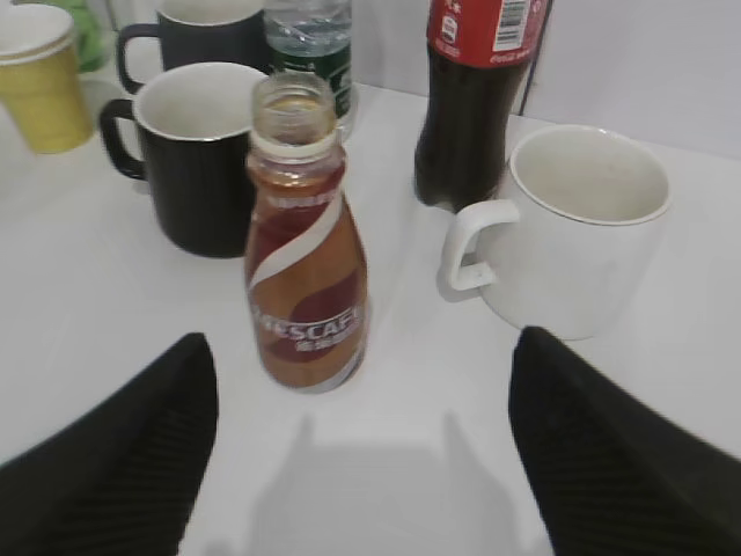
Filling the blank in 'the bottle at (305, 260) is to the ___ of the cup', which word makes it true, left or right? Left.
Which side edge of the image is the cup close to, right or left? Right.
